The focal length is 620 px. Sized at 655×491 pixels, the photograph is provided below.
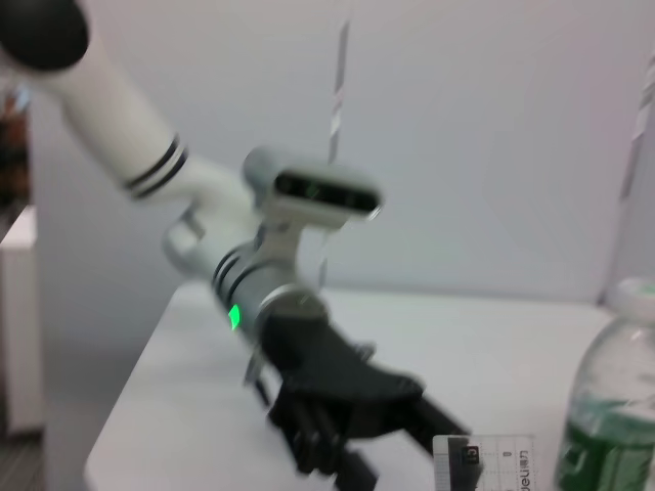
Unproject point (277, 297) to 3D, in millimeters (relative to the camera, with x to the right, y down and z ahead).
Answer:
(-38, 34, 422)

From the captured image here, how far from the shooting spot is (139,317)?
0.883 meters

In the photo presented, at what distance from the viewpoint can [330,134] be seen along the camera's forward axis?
2.678ft

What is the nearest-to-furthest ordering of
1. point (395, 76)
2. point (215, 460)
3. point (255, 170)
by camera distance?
1. point (255, 170)
2. point (215, 460)
3. point (395, 76)

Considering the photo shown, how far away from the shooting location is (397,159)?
2.719ft

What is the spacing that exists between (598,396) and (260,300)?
231mm

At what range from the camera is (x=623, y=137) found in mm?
826

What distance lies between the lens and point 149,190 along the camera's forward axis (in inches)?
18.99

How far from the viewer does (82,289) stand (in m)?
0.866

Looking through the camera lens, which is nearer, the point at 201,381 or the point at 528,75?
the point at 201,381

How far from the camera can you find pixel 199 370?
24.43 inches

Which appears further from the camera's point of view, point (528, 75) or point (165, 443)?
point (528, 75)

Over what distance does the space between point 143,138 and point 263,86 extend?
35.7cm

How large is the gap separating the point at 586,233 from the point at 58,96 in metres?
0.702

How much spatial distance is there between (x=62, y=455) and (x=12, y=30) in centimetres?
75.2

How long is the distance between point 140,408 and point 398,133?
1.547ft

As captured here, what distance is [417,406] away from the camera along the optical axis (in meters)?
0.375

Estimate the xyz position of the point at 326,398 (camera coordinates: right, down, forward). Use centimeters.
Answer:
(-0.4, 8.7, 35.7)

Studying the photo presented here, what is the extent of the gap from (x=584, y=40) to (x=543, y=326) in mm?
365

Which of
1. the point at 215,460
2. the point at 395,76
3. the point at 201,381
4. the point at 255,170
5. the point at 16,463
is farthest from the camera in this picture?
the point at 16,463

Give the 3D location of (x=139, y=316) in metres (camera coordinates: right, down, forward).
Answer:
(-0.276, 0.098, 0.882)

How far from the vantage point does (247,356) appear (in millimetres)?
658

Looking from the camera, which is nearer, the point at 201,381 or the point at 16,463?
the point at 201,381
